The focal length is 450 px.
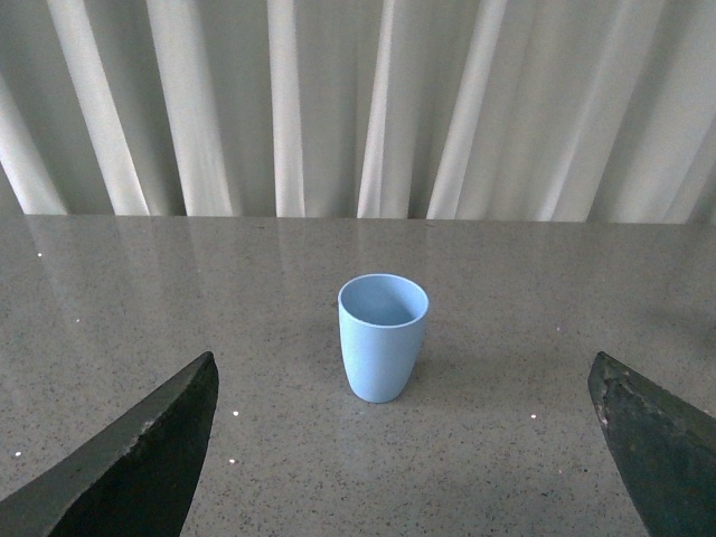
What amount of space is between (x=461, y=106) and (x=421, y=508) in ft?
1.72

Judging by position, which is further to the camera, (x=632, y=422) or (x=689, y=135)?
(x=689, y=135)

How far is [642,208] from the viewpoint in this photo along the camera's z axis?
0.75 meters

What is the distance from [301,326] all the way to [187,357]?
0.410ft

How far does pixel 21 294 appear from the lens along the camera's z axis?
545 millimetres

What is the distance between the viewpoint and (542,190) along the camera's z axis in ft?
2.43

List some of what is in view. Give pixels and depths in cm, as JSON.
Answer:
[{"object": "blue cup", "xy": [383, 335], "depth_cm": 35.6}]

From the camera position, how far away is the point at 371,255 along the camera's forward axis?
647 mm

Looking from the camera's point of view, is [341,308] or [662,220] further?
[662,220]

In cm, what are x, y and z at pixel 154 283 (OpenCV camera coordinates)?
(-26.1, 1.2, 57.3)

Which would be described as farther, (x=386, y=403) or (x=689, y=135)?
(x=689, y=135)

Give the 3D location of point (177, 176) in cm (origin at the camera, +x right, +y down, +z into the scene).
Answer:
(-30.4, -16.6, 75.0)

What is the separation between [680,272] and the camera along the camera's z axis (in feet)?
2.07

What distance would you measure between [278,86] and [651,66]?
21.11 inches

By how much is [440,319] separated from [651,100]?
487 mm

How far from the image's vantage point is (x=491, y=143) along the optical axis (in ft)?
2.21

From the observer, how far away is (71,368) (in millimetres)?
441

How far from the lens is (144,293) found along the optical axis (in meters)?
0.55
